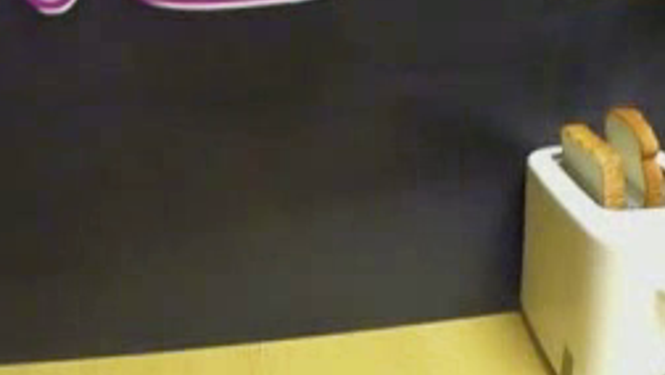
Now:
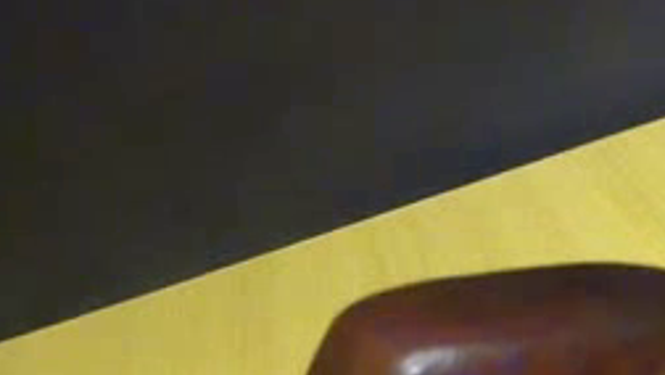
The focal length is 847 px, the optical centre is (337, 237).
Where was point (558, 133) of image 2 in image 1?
[214, 331]
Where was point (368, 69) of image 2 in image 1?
[90, 272]
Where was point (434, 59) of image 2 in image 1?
[133, 273]
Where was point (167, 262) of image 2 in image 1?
out of view
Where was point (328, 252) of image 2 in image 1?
out of view
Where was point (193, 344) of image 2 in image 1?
out of view
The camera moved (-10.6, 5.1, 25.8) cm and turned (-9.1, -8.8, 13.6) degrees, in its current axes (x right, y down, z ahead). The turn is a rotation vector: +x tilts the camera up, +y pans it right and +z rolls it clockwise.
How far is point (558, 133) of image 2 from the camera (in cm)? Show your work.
In image 1: (214, 331)
Lens distortion: too large to triangulate
Depth ≈ 45.5 cm
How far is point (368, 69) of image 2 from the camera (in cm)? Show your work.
In image 1: (90, 272)
Lens distortion: too large to triangulate
Depth ≈ 40.1 cm
